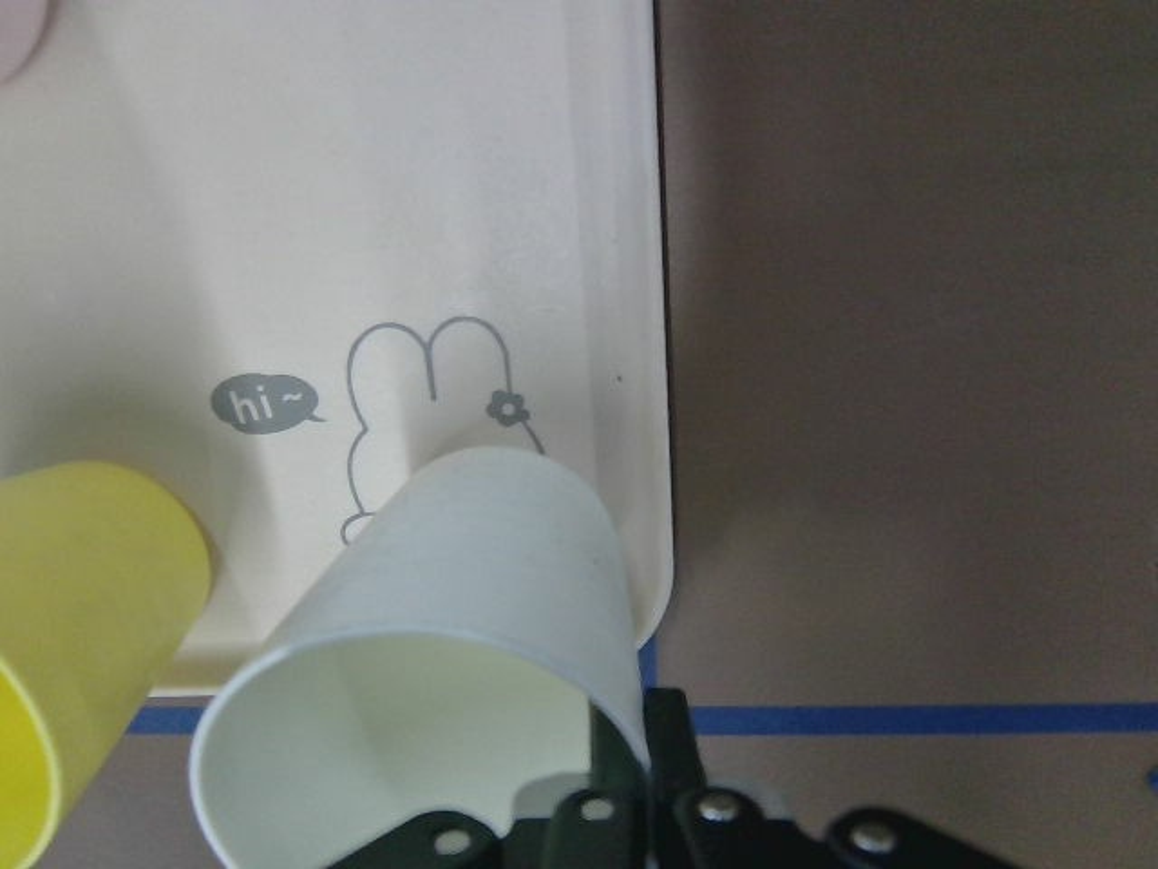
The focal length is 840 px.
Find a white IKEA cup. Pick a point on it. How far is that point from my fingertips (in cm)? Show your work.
Where the fingertips would meet: at (648, 739), depth: about 16.0 cm
White IKEA cup: at (427, 683), depth: about 19.6 cm
Ahead = object depth - fingertip depth = 19.6 - 16.0 = 3.6 cm
Right of the fingertips: about -4.9 cm
Down from the fingertips: about 0.0 cm
Total distance = sqrt(ahead^2 + right^2 + down^2) = sqrt(3.6^2 + (-4.9)^2 + 0.0^2) = 6.1 cm
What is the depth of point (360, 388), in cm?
21.5
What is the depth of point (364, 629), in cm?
13.2
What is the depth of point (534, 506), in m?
0.185
